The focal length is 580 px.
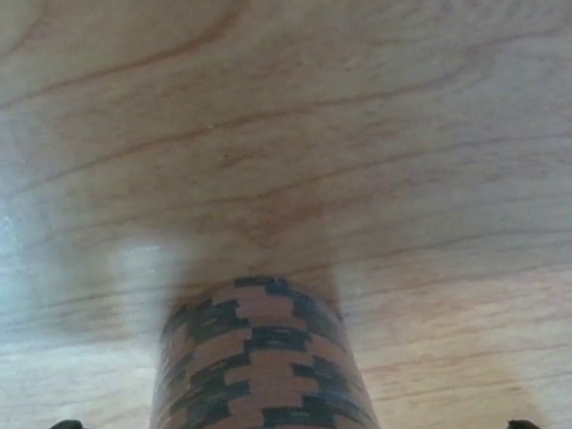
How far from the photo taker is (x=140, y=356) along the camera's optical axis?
0.12m

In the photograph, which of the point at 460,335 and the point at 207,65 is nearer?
the point at 207,65

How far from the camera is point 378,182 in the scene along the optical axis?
109 millimetres

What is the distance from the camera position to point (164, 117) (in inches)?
3.85

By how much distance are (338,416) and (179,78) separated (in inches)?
2.31

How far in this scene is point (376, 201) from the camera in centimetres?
11.1

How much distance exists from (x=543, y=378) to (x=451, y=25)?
0.292 feet

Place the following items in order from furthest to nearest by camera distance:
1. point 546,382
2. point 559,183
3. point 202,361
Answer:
point 546,382
point 559,183
point 202,361

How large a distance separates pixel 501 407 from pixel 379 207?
0.221 ft

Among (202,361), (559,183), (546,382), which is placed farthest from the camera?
(546,382)

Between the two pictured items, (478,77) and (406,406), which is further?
(406,406)

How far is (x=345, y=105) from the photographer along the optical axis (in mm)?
102

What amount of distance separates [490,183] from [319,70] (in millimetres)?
42

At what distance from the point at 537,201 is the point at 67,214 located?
9.1cm

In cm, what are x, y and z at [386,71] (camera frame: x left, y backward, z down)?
(-1.7, -10.1, -2.5)

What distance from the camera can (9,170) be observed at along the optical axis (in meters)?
0.10

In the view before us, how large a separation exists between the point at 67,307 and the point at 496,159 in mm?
87

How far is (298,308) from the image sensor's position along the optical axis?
0.350ft

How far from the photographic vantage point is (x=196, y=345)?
9.8 cm

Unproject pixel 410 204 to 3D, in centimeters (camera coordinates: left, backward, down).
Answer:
(-2.4, -11.2, -0.2)

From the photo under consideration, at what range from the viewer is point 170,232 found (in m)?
0.11

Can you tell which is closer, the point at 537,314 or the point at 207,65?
the point at 207,65

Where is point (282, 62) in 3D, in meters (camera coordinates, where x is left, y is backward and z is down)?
(0.001, -0.097, -0.025)
